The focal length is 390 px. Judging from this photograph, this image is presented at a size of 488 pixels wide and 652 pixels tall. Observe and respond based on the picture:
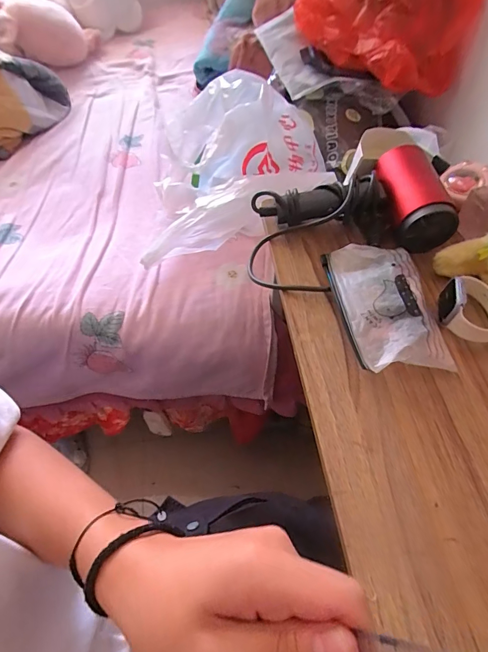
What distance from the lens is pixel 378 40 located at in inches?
34.32

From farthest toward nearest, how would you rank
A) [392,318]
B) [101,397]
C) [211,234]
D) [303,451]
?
[303,451], [101,397], [211,234], [392,318]

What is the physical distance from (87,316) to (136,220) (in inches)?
10.36

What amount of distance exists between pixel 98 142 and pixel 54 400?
65.2cm

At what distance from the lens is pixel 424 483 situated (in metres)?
0.326

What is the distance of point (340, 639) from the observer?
15.4 centimetres

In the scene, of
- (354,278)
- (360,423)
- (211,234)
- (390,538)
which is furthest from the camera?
(211,234)

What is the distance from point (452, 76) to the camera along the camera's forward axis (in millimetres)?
846

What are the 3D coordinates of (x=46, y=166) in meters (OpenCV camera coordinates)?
(-0.477, -0.386, 0.946)

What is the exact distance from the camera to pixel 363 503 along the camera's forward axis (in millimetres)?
315

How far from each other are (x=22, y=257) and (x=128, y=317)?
27.8cm

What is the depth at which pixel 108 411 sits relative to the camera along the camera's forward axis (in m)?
0.870

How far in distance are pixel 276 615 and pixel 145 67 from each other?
1.417 metres

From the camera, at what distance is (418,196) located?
47.9 centimetres

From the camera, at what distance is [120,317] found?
2.169 ft

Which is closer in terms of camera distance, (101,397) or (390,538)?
(390,538)

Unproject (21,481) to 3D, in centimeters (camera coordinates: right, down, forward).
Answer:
(-16.2, 11.4, 28.6)

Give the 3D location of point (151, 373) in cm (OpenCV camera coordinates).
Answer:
(-16.7, 8.5, 71.0)

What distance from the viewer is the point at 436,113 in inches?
35.84

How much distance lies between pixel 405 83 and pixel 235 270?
0.593 metres

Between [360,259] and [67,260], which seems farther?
[67,260]

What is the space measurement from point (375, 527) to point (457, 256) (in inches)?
11.70

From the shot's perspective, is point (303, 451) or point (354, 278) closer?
point (354, 278)
